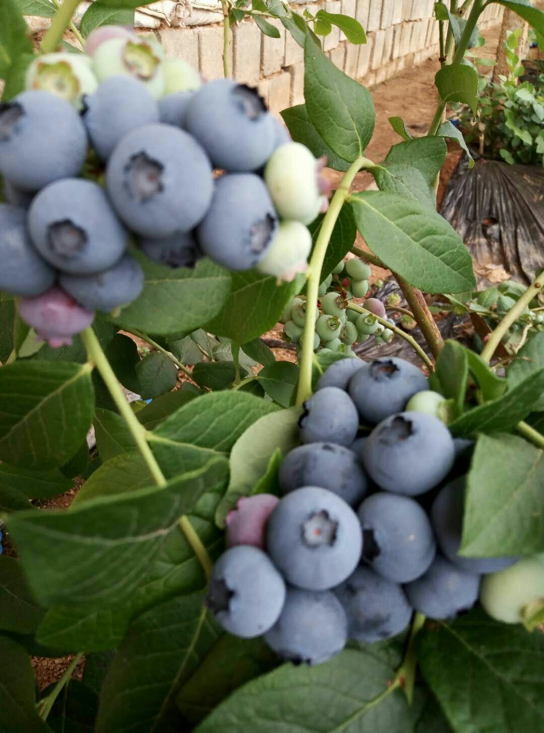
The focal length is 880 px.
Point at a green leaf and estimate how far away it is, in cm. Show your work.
Pixel: (105, 540)
Edges: (28, 578), (225, 477)
Size in the image = sqrt((225 - 28)^2 + (578 - 477)^2) = 221 px
Actual size: about 3.6 cm
Distance from the camera = focal length * actual size / size in the image = 880 * 3.6 / 221 = 14.3 cm
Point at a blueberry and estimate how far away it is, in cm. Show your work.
Pixel: (160, 181)
Edges: (139, 128), (179, 231)
Size in the image = sqrt((179 - 139)^2 + (231 - 128)^2) = 110 px
Actual size: about 1.7 cm
Distance from the camera = focal length * actual size / size in the image = 880 * 1.7 / 110 = 13.6 cm
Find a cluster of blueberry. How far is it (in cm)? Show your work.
Pixel: (350, 523)
Edges: (280, 655), (425, 378)
Size in the image = sqrt((425 - 280)^2 + (655 - 378)^2) = 313 px
Actual size: about 5.7 cm
Distance from the camera = focal length * actual size / size in the image = 880 * 5.7 / 313 = 16.0 cm
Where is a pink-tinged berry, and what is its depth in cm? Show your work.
Pixel: (55, 316)
Edges: (19, 305), (88, 325)
Size in the image = sqrt((88 - 19)^2 + (325 - 305)^2) = 72 px
Actual size: about 1.3 cm
Distance from the camera = focal length * actual size / size in the image = 880 * 1.3 / 72 = 15.9 cm
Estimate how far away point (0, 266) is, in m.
0.145
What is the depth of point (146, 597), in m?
0.179
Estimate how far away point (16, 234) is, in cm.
14.5
